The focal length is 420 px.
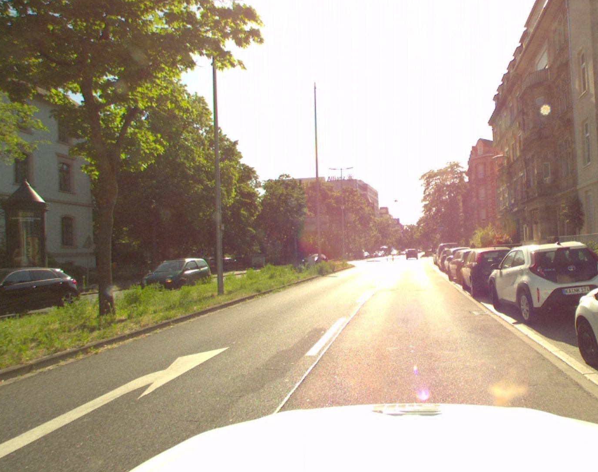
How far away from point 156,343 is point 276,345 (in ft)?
6.81

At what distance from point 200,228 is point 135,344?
37.6 meters

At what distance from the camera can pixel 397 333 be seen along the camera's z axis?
24.1 feet

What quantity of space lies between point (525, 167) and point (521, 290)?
24120 millimetres

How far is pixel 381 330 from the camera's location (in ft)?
25.8

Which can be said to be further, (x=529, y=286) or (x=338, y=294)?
(x=338, y=294)

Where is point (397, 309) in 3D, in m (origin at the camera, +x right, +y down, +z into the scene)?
(2.46, 1.82, 10.18)

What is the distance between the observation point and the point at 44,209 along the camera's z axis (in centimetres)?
2356

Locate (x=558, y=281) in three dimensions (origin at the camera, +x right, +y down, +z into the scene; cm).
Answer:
(475, 84, 686)

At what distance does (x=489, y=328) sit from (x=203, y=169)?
3939 centimetres

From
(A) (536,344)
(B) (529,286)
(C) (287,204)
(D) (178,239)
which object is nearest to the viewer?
(A) (536,344)

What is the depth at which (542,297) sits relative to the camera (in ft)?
22.9

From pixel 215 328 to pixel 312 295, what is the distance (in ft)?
19.6

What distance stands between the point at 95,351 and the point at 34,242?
709 inches

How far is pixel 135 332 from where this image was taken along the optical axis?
28.4 feet

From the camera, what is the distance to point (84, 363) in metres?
6.83

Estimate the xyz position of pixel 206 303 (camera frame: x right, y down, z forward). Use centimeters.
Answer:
(-230, 178, 1207)

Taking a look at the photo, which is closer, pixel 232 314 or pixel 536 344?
pixel 536 344

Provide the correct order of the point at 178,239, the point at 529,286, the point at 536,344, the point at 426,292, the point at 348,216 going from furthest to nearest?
1. the point at 348,216
2. the point at 178,239
3. the point at 426,292
4. the point at 529,286
5. the point at 536,344

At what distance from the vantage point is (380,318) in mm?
9181

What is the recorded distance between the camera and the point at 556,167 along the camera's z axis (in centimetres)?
2440

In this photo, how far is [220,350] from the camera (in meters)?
7.02

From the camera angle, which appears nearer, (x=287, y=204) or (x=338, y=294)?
(x=338, y=294)
